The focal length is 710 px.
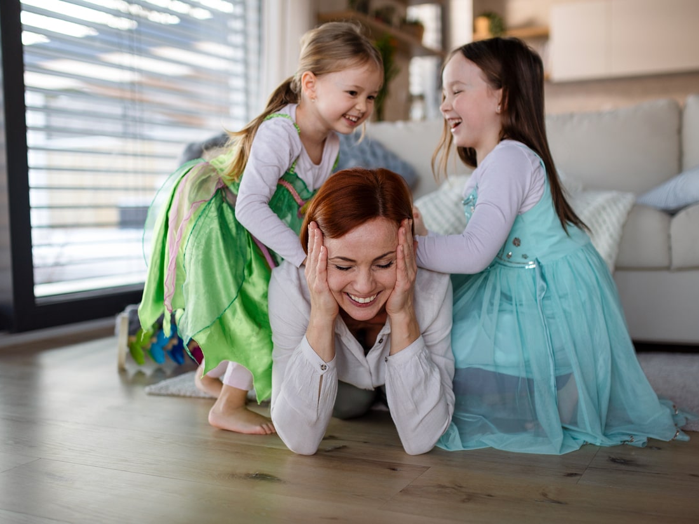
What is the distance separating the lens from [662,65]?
16.7ft

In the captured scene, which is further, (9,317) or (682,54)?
(682,54)

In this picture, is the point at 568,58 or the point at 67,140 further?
the point at 568,58

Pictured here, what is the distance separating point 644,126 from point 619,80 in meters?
2.82

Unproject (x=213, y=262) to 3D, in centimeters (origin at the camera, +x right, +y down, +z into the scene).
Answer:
(-29, 0, 150)

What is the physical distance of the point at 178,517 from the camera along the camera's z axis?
105 centimetres

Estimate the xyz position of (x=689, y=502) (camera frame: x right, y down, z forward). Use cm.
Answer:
(53, 38, 111)

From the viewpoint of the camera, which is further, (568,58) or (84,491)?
(568,58)

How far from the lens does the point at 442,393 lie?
53.3 inches

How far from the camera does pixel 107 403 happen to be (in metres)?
1.76

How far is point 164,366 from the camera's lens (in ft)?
7.24

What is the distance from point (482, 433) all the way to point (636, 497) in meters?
0.35

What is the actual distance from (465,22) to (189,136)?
3.19m

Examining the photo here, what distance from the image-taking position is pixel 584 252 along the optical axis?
1534mm

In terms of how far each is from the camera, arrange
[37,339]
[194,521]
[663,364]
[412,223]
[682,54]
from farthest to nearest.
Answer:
[682,54]
[37,339]
[663,364]
[412,223]
[194,521]

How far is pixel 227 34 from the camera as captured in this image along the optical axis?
12.4 ft

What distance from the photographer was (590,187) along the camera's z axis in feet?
9.47

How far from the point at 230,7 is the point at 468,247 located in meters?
2.88

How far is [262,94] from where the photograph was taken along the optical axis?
3909mm

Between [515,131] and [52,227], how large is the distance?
1999 millimetres

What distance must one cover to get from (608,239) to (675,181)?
476mm

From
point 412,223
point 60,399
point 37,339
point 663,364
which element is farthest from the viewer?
point 37,339

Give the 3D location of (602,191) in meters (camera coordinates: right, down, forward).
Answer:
(0.93, -0.26, 2.62)
